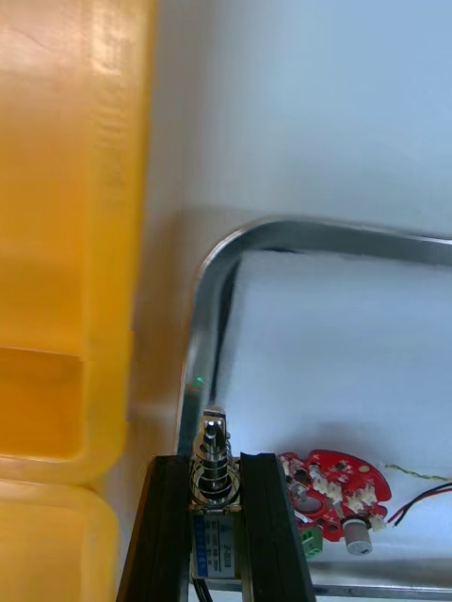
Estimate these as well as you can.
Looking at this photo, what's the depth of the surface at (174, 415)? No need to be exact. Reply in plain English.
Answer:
The camera is 23 cm from the surface at (174, 415).
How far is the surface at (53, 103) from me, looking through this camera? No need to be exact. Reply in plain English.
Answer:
About 16 cm.
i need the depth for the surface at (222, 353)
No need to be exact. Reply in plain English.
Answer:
It's 21 cm away.
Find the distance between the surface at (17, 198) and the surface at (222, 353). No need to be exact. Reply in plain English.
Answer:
13 cm
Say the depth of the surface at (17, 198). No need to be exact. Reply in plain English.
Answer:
Looks like 17 cm.
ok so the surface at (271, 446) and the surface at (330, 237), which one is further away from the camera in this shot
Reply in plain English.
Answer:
The surface at (271, 446) is further away.
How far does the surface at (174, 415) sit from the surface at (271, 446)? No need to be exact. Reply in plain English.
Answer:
The distance is about 7 cm.
